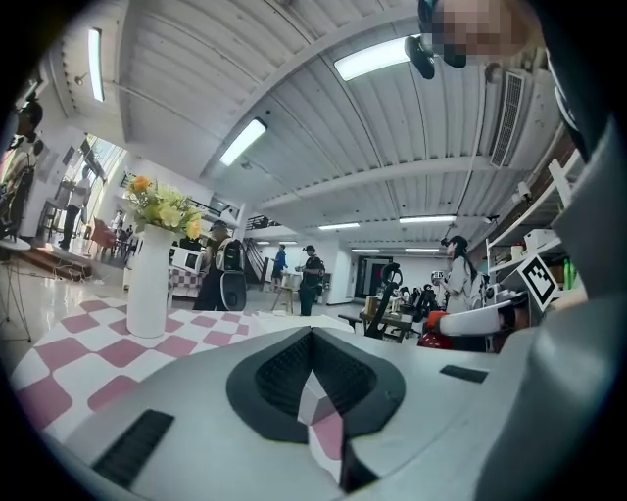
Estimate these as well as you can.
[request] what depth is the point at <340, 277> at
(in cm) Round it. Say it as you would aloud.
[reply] five hundred one centimetres
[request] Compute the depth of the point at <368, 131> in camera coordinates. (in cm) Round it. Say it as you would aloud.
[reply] one hundred fifty-seven centimetres
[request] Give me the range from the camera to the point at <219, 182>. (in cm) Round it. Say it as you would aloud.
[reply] three hundred thirteen centimetres
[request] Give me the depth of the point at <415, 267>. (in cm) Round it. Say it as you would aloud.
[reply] four hundred eighty-three centimetres
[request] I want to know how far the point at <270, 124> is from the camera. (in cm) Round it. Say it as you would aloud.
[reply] one hundred sixty-seven centimetres
